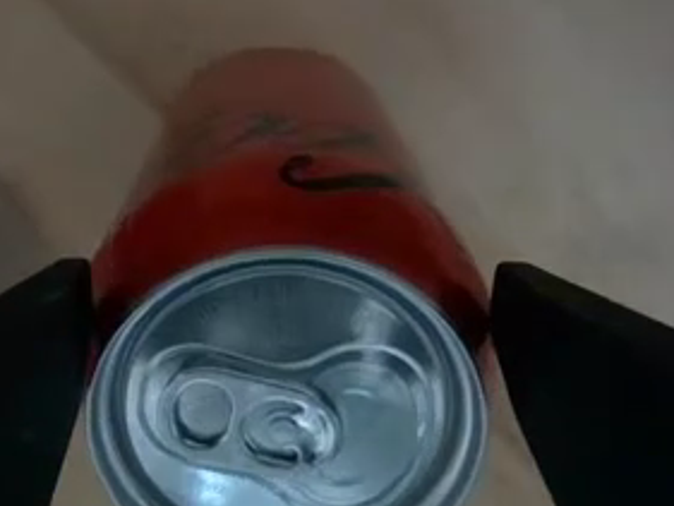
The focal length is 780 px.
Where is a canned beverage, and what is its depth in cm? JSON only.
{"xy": [286, 408], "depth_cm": 10.1}
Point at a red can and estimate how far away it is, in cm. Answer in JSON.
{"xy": [277, 171], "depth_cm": 11.1}
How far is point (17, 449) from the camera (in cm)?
7.8
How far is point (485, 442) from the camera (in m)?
0.101
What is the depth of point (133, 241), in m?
0.107
